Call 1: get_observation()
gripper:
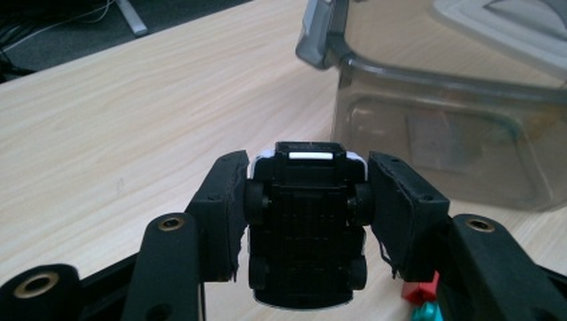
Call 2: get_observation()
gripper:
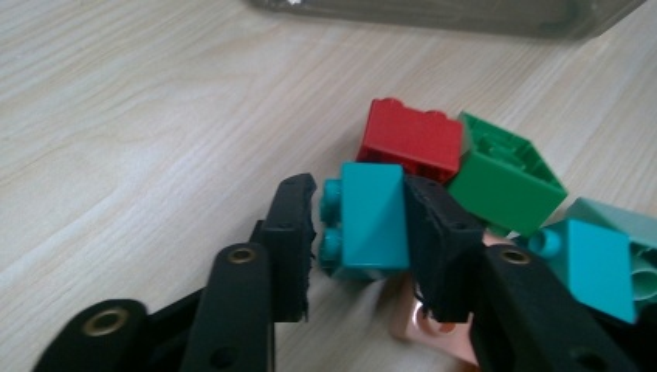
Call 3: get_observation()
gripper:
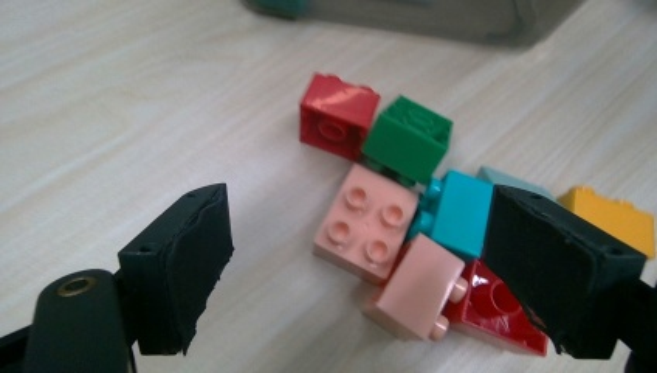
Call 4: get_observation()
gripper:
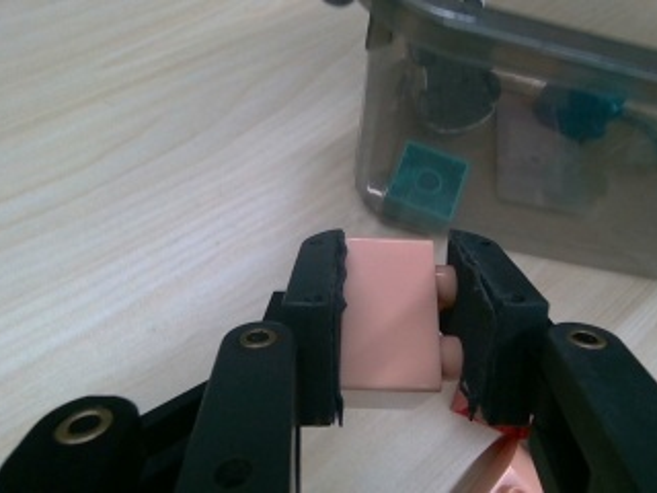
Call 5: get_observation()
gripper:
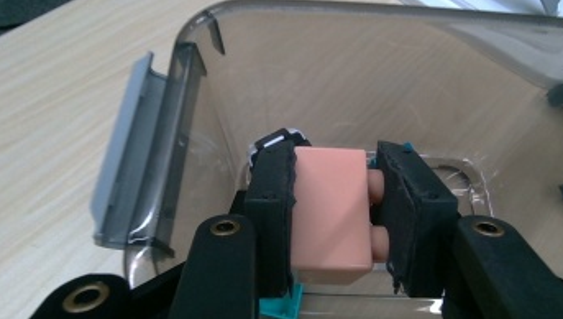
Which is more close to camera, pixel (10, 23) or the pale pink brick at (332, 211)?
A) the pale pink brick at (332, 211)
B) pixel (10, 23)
A
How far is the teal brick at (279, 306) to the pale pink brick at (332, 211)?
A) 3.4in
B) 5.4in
B
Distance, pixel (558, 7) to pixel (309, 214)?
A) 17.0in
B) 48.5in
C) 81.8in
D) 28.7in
A
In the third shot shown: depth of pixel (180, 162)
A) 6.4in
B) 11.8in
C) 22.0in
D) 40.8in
A
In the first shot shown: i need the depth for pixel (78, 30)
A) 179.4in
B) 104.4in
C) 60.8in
C
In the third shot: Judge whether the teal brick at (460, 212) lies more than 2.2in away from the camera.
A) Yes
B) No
A
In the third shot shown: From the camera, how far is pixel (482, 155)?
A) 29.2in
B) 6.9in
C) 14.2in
B
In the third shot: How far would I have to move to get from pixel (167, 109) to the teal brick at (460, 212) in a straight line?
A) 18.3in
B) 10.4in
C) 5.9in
C
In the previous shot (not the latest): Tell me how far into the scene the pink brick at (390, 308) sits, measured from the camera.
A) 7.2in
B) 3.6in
B
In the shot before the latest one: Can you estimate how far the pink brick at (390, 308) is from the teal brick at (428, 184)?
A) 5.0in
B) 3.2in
A
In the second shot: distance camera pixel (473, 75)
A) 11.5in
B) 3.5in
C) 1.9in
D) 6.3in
D
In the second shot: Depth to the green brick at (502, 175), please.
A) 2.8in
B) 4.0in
B
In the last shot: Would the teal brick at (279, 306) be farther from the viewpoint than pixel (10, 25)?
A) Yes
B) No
B
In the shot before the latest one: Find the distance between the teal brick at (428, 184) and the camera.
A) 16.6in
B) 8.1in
B
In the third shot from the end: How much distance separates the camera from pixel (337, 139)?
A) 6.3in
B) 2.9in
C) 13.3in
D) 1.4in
A
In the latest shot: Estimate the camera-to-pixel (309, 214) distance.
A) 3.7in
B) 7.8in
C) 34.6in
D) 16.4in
A
